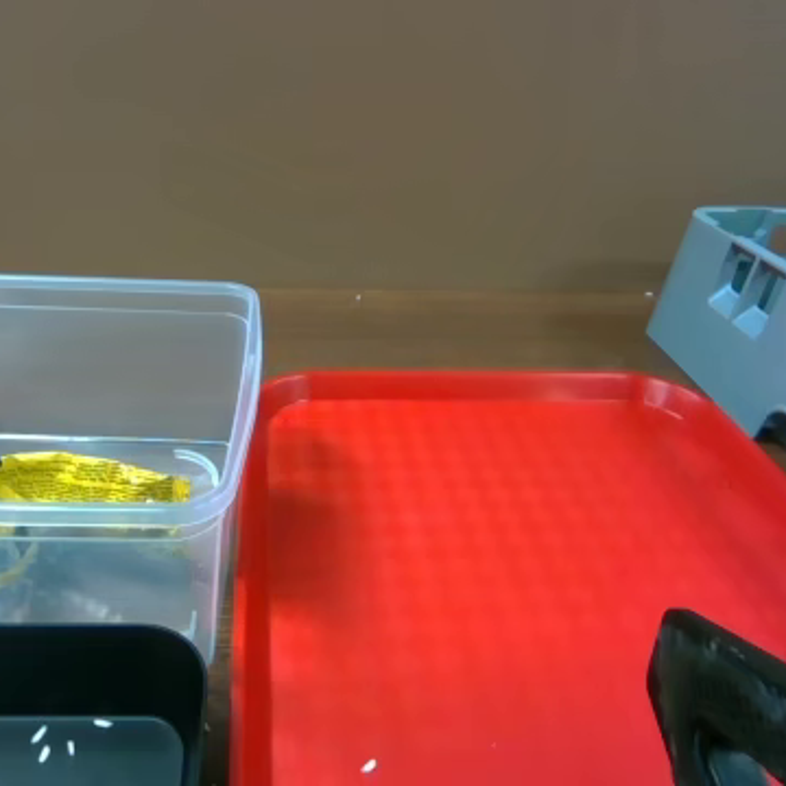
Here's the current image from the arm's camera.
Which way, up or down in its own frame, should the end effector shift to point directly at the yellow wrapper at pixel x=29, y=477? Move the gripper down.
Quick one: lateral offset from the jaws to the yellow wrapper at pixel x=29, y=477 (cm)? For the yellow wrapper at pixel x=29, y=477: 12.7cm left.
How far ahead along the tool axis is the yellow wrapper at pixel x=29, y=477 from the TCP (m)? 0.198m ahead.
